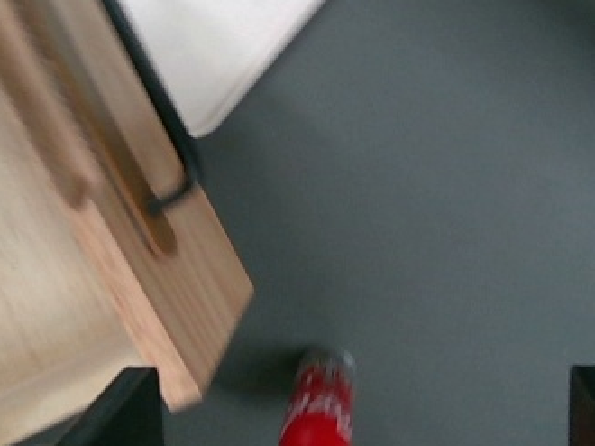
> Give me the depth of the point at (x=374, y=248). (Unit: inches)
23.7 in
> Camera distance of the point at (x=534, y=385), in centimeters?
62.0 cm
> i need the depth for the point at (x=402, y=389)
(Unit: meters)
0.633 m
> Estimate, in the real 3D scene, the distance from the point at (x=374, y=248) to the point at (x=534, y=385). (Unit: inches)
7.6 in
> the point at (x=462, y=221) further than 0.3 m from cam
yes
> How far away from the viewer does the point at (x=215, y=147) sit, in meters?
0.593 m
